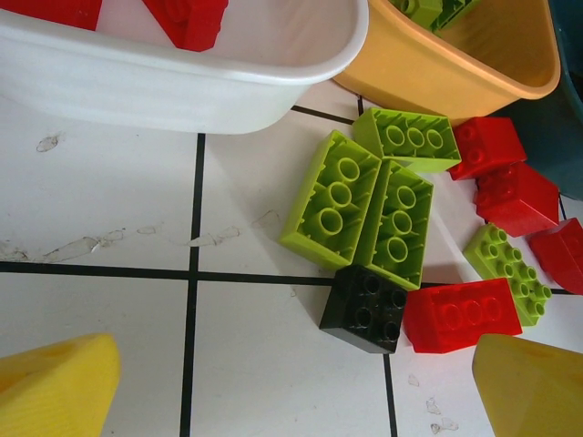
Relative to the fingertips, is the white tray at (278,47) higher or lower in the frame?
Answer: higher
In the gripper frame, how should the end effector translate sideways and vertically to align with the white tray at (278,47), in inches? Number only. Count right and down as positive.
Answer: -0.3, -2.7
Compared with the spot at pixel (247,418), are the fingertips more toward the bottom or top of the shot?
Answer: top
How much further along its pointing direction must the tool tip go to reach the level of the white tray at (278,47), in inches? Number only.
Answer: 6.2
